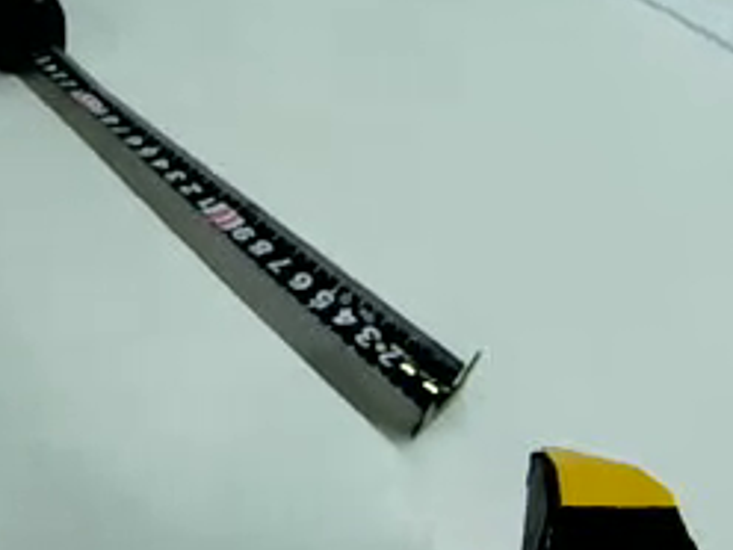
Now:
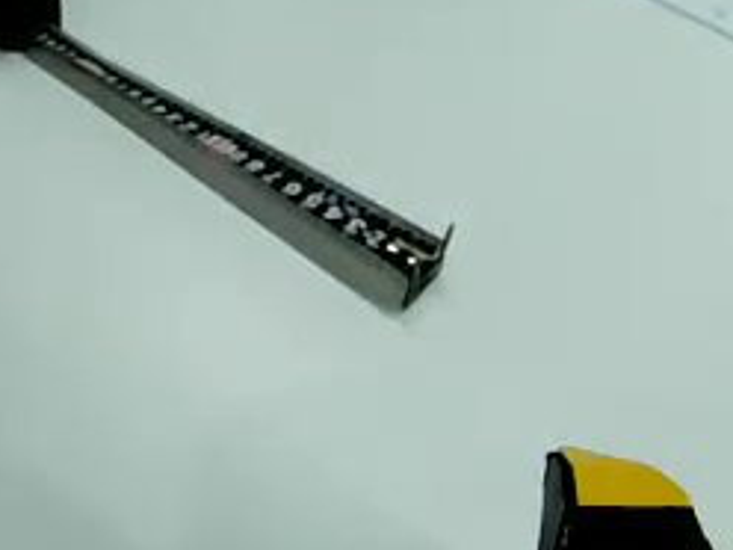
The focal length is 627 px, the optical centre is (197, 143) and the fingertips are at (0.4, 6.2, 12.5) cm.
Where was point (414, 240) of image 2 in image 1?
[433, 362]
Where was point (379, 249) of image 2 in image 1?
[392, 369]
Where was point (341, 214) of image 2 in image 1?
[353, 319]
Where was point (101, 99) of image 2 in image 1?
[98, 141]
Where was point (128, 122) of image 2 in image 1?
[125, 171]
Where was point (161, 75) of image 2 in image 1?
[164, 117]
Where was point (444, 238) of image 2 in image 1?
[468, 363]
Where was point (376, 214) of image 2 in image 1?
[394, 324]
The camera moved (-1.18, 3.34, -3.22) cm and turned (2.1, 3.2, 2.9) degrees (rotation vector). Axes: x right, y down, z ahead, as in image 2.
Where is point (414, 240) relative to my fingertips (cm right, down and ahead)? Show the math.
Match in image 1: (433, 362)
Lens distortion: too large to triangulate
Depth ≈ 20.2 cm
Right of the camera ≈ 7.3 cm
Down from the camera ≈ 3.3 cm
Offset = (right, down, depth) − fingertips = (7.3, 3.3, 20.2) − (0.4, 6.2, 12.5) = (6.9, -2.9, 7.7) cm
If I closed now, would that point be between the fingertips? no
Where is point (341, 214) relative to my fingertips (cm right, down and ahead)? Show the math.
Match in image 1: (353, 319)
Lens distortion: small
With the camera's turn undone = (353, 319) rotated by (-2.1, -3.2, -2.9) degrees = (327, 334)
Parallax in y = 334 − 214 = 120 px
Pixels from centre = 334 − 143 = 191 px
Depth = (focal length × move down − pixels from centre × move ahead) ÷ parallax = (627 × 3.34 − 191 × (-3.22)) ÷ 120 = (2094.18 − (-615.02)) ÷ 120 = 2709.2 ÷ 120 = 22.6 cm
Right of the camera = (x − centre x) × depth ÷ focal length = (341 − 197) × 22.6 ÷ 627 = 5.2 cm
Down from the camera = (y − centre y) × depth ÷ focal length = (214 − 143) × 22.6 ÷ 627 = 2.6 cm
Offset = (right, down, depth) − fingertips = (5.2, 2.6, 22.6) − (0.4, 6.2, 12.5) = (4.8, -3.6, 10.1) cm
If I closed now, would that point be between the fingertips? no
